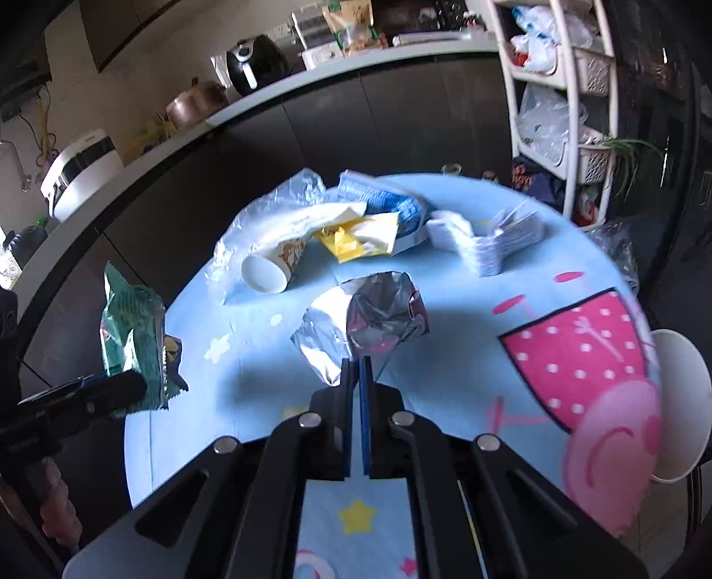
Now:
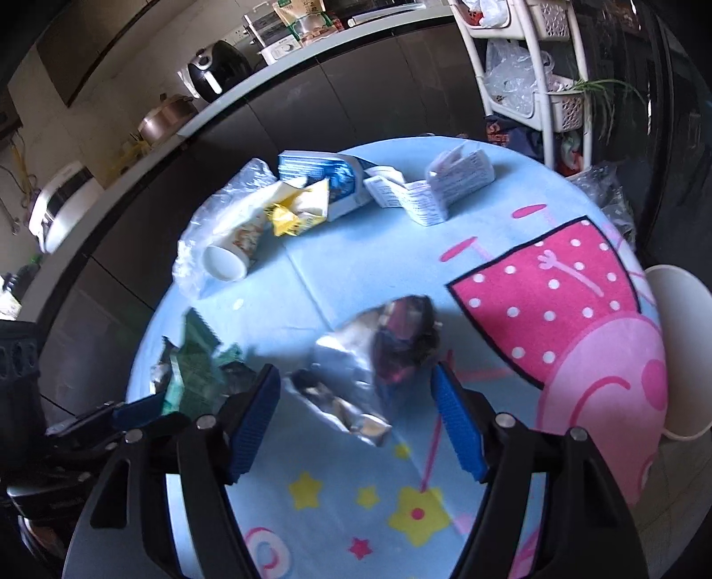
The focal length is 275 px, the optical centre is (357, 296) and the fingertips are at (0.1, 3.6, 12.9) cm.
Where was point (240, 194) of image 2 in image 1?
[289, 206]
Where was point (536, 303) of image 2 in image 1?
[570, 362]
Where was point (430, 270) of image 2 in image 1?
[484, 320]
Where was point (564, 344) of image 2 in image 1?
[589, 398]
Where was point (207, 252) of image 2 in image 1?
[248, 260]
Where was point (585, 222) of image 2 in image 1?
[613, 293]
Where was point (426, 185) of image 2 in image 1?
[493, 242]
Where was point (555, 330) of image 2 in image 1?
[583, 386]
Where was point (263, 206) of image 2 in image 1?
[321, 226]
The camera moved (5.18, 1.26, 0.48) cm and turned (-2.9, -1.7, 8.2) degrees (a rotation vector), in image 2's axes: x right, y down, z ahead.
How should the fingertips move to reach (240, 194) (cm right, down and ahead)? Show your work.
Match in image 1: (289, 206)
Lens distortion: too large to triangulate
Depth: about 27.3 cm
Right of the camera: about -13.1 cm
Down from the camera: about -11.4 cm
From the fingertips = (right, down, depth) - fingertips = (-13.1, -11.4, 27.3) - (0.1, 3.6, 12.9) = (-13.2, -15.0, 14.4) cm
Would the fingertips close on that exact spot? no
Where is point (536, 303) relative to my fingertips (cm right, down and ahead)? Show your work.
Match in image 1: (570, 362)
Lens distortion: too large to triangulate
Depth: about 13.2 cm
Right of the camera: about 10.2 cm
Down from the camera: about 0.4 cm
From the fingertips = (right, down, depth) - fingertips = (10.2, 0.4, 13.2) - (0.1, 3.6, 12.9) = (10.1, -3.2, 0.3) cm
Would the fingertips close on that exact spot? no
